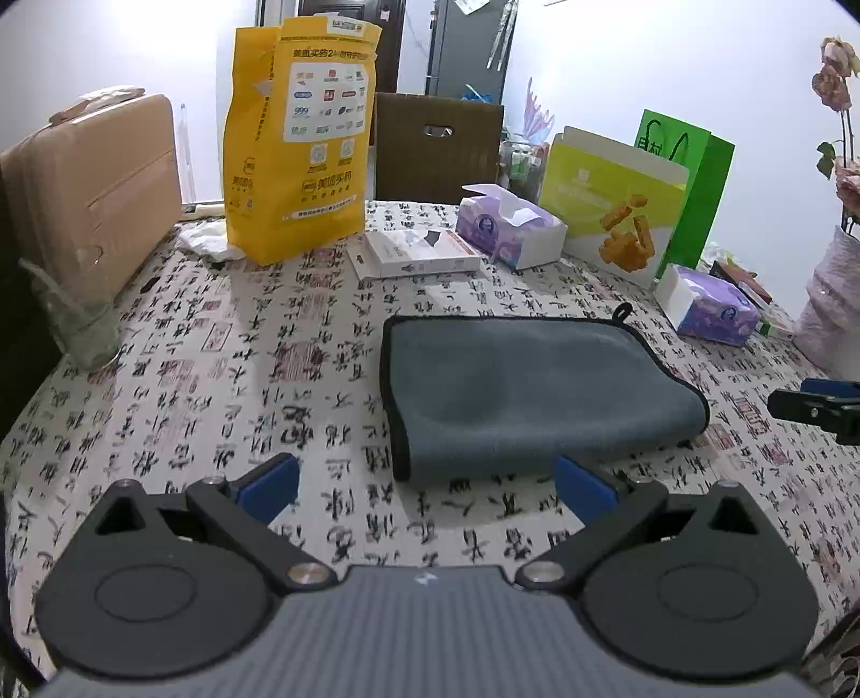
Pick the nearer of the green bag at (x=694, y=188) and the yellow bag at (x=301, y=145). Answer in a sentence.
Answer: The green bag at (x=694, y=188) and the yellow bag at (x=301, y=145) differ in depth, and the closer of them is the yellow bag.
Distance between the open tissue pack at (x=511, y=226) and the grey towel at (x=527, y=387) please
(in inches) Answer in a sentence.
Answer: The real-world distance between the open tissue pack at (x=511, y=226) and the grey towel at (x=527, y=387) is approximately 10.0in.
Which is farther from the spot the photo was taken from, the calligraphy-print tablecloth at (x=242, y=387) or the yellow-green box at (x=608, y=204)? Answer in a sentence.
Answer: In this photo, of the calligraphy-print tablecloth at (x=242, y=387) and the yellow-green box at (x=608, y=204), the more distant one is the yellow-green box.
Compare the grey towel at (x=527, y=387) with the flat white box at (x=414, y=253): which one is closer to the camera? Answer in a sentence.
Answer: The grey towel at (x=527, y=387) and the flat white box at (x=414, y=253) differ in depth, and the closer of them is the grey towel.
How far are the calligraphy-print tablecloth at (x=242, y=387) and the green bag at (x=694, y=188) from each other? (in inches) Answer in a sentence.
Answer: The direct distance between the calligraphy-print tablecloth at (x=242, y=387) and the green bag at (x=694, y=188) works out to 26.0in.
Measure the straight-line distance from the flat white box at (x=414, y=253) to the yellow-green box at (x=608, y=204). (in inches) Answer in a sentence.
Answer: The 3D distance between the flat white box at (x=414, y=253) and the yellow-green box at (x=608, y=204) comes to 11.5in.
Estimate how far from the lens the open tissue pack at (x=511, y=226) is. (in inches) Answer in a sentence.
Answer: Relative to the camera, the open tissue pack at (x=511, y=226) sits at a depth of 19.4in.
